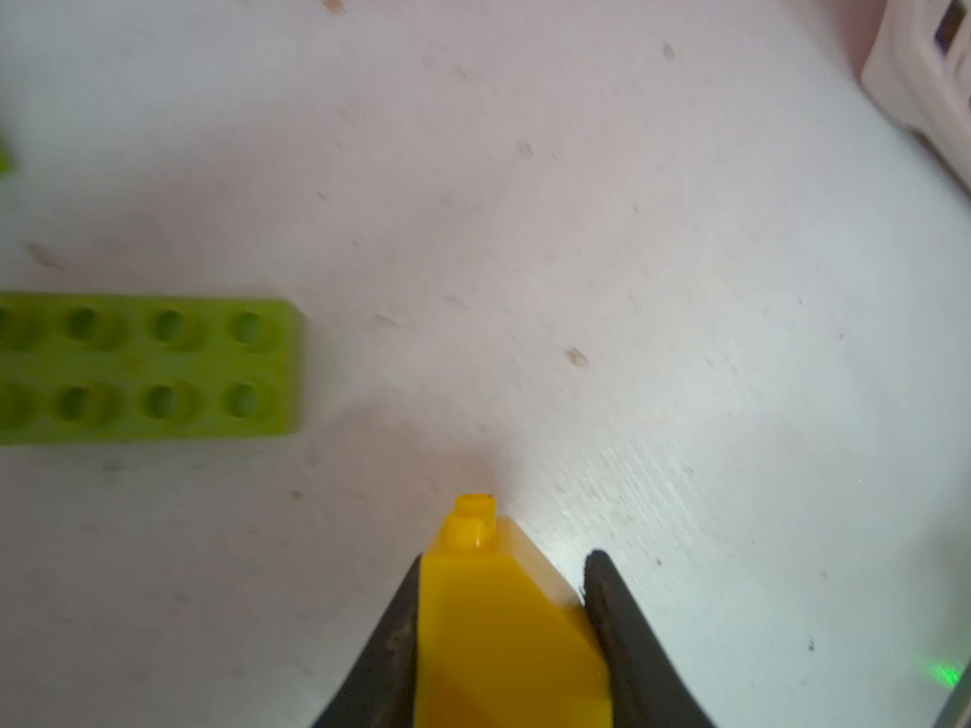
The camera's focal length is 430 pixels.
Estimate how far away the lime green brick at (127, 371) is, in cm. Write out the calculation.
Physical span: about 3.1 cm
Opposite edges: (126, 442), (129, 296)
Span in pixels = sqrt((129 - 126)^2 + (442 - 296)^2) = 146 px
Distance from the camera = focal length * physical span / span in pixels = 430 * 3.1 / 146 = 9.1 cm
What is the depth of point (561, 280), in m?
0.145
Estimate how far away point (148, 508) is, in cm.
10.9
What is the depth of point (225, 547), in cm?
11.2
